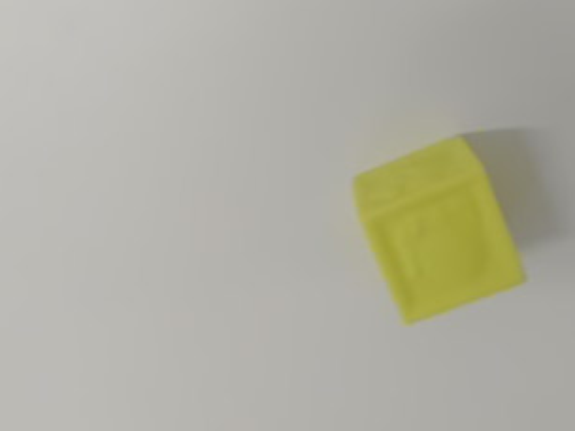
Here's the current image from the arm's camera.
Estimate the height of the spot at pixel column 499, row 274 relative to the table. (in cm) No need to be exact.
About 5 cm.
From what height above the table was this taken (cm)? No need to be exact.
About 42 cm.
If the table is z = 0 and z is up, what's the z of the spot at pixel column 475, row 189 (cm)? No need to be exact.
About 5 cm.
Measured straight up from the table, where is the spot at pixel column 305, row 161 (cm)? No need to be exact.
About 0 cm.
